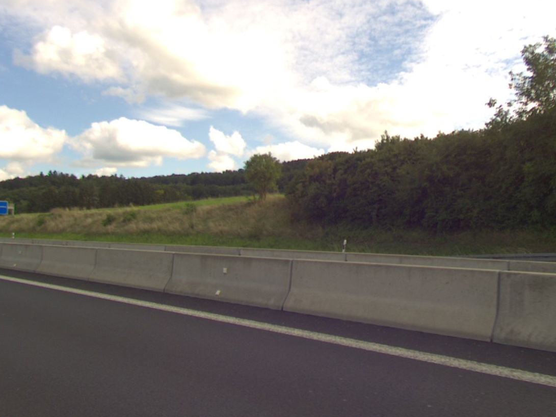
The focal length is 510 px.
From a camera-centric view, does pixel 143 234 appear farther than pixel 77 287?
Yes

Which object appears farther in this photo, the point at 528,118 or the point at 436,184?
the point at 436,184

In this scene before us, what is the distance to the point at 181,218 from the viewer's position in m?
48.2

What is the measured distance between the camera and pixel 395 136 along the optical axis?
36.8 metres

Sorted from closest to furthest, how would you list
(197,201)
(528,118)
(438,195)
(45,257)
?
1. (45,257)
2. (528,118)
3. (438,195)
4. (197,201)

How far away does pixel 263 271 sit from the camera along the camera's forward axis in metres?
8.87

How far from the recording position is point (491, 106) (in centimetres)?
2499

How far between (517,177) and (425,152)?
269 inches

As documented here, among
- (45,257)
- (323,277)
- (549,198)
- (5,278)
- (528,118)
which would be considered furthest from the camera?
(528,118)

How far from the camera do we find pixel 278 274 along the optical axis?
8.51 m

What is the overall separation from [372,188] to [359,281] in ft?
80.1

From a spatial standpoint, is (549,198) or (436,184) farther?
(436,184)

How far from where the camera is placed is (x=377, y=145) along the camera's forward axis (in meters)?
37.9

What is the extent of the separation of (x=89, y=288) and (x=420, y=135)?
85.7 feet

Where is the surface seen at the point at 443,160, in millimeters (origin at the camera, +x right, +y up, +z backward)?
(9392, 2622, -28073)

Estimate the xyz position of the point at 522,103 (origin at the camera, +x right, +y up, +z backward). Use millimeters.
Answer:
(12854, 5338, -25688)

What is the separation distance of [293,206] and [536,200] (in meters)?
16.7

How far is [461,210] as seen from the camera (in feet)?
88.6

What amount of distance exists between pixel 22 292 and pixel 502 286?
10.0 meters

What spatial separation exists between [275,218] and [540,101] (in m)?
20.9

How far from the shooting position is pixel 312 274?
7.99 meters

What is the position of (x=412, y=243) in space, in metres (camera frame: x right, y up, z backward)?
(7.73, -1.96, -28.54)

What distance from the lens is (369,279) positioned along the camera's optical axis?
7241 millimetres
